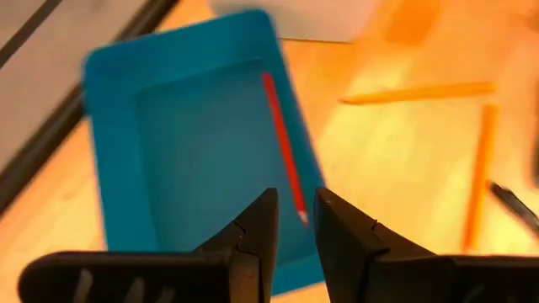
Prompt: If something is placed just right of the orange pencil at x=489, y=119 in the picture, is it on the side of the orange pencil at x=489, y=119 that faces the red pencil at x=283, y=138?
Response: No.

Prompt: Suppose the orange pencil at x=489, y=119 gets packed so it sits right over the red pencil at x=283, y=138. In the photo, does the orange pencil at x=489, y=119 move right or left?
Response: Left.

